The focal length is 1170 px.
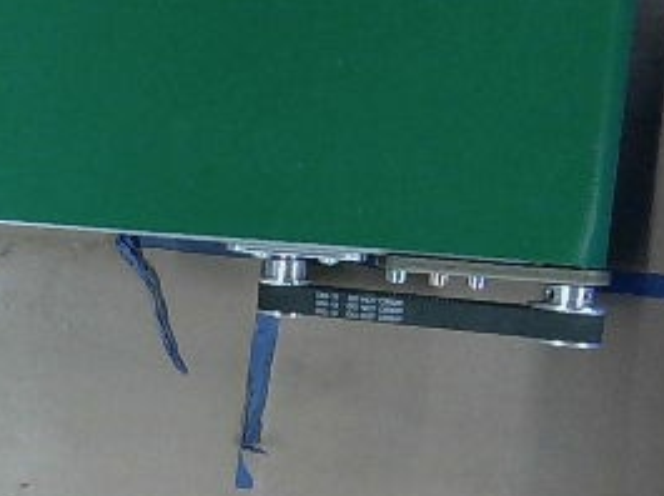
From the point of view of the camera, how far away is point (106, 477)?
18.85 inches

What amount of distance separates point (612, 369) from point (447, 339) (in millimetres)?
70

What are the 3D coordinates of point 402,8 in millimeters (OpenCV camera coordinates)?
(23, -82, 416)

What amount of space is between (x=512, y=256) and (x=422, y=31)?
0.277 feet

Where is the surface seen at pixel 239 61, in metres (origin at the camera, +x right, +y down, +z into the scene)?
(-0.033, -0.065, 0.410)

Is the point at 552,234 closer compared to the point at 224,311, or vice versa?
the point at 552,234

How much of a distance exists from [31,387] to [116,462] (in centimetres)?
4.8

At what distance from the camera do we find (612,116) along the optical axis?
42.8 cm

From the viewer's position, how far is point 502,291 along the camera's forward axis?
0.431 meters

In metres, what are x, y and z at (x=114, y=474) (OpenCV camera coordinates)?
(-0.091, 0.095, 0.479)

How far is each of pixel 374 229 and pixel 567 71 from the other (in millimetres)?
86

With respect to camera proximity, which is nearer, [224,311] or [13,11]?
[13,11]

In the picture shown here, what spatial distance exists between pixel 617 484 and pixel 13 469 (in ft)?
0.835

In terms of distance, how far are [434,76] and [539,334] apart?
0.098m

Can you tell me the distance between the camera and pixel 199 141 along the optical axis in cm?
40.9

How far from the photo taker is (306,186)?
0.413 metres

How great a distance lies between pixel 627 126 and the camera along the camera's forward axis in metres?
0.499

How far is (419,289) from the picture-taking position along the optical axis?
17.19 inches

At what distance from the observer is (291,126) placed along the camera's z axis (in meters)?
0.413

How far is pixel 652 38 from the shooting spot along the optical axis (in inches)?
19.64

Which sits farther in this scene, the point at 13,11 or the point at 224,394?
the point at 224,394
